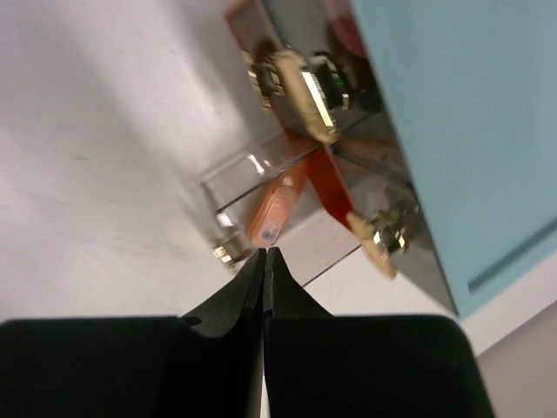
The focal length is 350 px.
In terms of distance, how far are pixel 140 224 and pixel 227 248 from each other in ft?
0.234

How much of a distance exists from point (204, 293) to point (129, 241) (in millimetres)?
74

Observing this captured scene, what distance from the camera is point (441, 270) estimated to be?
0.149 metres

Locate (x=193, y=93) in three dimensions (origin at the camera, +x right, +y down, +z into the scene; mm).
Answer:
(-57, -77, 225)

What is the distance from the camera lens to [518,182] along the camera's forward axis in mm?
145

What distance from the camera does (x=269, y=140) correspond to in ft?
0.832

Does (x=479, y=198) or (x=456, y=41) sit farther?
(x=479, y=198)

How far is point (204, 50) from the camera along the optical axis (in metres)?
0.218

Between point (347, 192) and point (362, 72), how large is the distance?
0.299 feet

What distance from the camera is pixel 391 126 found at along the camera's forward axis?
0.115 meters

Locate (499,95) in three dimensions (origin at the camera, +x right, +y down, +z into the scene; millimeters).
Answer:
(81, -43, 125)

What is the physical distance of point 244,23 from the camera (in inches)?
7.39

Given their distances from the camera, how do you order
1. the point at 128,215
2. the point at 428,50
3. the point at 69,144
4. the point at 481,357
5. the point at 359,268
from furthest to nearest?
the point at 481,357
the point at 359,268
the point at 128,215
the point at 69,144
the point at 428,50

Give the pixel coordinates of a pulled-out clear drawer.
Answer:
(262, 178)

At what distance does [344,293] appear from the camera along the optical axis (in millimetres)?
331

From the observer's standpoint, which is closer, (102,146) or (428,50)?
(428,50)

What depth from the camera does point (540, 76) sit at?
128 mm

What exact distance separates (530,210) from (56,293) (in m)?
0.291
